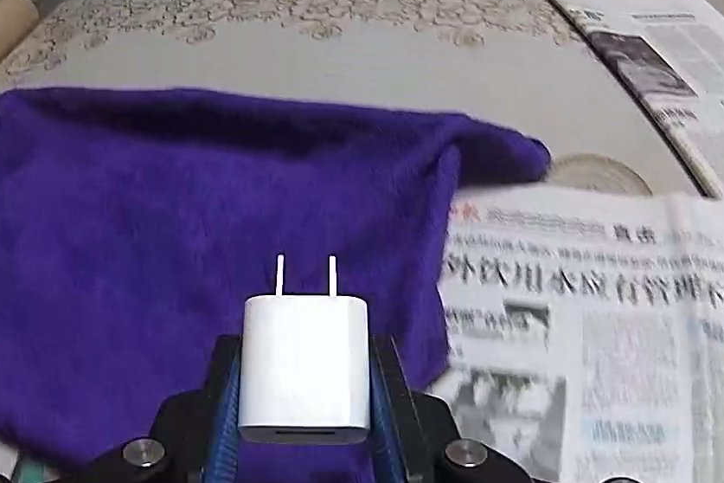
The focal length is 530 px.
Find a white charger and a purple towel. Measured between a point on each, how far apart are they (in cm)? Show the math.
White charger: pixel (304, 347), depth ≈ 10.3 cm
Purple towel: pixel (60, 281), depth ≈ 27.3 cm
Difference across the image ≈ 13.6 cm
Depth difference = 27.3 - 10.3 = 17.0 cm
Straight-line distance = √(difference across the image² + depth difference²) = √(13.6² + 17.0²) = 21.8 cm
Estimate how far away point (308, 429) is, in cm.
9.6
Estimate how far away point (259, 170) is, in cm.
30.5
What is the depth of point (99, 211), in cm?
30.2
